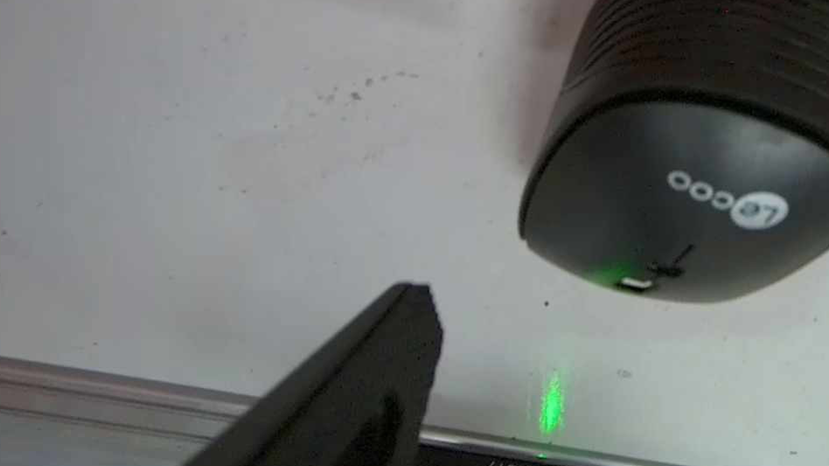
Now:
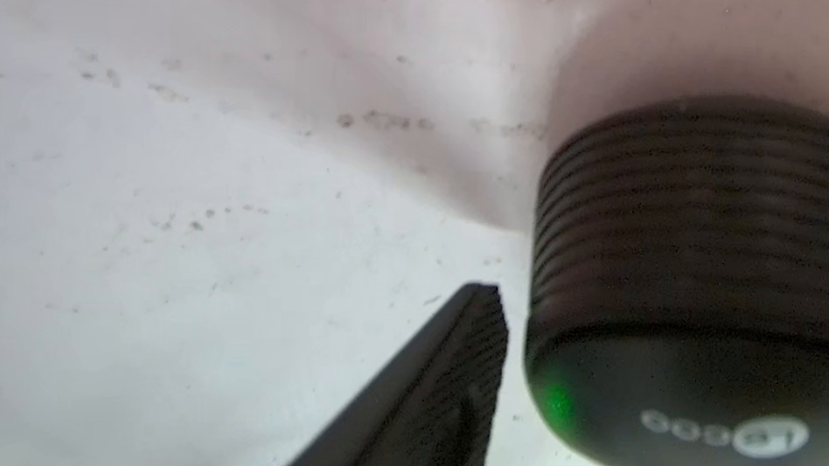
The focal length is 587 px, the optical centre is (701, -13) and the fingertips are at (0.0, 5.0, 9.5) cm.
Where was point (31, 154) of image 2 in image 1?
[222, 36]
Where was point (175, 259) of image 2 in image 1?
[334, 131]
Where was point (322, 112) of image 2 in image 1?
out of view
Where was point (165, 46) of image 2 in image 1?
out of view
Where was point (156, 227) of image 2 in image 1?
[321, 101]
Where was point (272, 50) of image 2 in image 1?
out of view
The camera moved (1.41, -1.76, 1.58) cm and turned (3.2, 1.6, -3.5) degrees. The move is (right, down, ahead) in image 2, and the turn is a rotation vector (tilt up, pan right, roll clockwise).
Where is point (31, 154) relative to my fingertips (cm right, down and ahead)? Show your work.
Same point in image 1: (222, 36)
Lens distortion: small
Without the rotation = (222, 36) rotated by (-3.2, -1.6, 3.5) degrees = (188, 40)
Parallax in x = 188 − 31 = 157 px
Pixels from centre = 188 − 701 = -513 px
Depth = (focal length × move right − pixels from centre × move ahead) / parallax = (587 × 1.41 − (-513) × 1.58) / 157 = (827.67 − (-810.54)) / 157 = 1638.21 / 157 = 10.4 cm
Right of the camera ≈ -11.9 cm
Down from the camera ≈ 2.8 cm
Offset = (right, down, depth) − fingertips = (-11.9, 2.8, 10.4) − (0.0, 5.0, 9.5) = (-11.9, -2.2, 0.9) cm
Between the fingers? no
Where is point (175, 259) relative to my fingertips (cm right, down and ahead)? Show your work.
Same point in image 1: (334, 131)
Lens distortion: small
Without the rotation = (334, 131) rotated by (-3.2, -1.6, 3.5) degrees = (296, 145)
Parallax in x = 296 − 175 = 121 px
Pixels from centre = 296 − 701 = -405 px
Depth = (focal length × move right − pixels from centre × move ahead) / parallax = (587 × 1.41 − (-405) × 1.58) / 121 = (827.67 − (-639.9)) / 121 = 1467.57 / 121 = 12.1 cm
Right of the camera ≈ -10.9 cm
Down from the camera ≈ 5.3 cm
Offset = (right, down, depth) − fingertips = (-10.9, 5.3, 12.1) − (0.0, 5.0, 9.5) = (-10.9, 0.3, 2.6) cm
Between the fingers? no
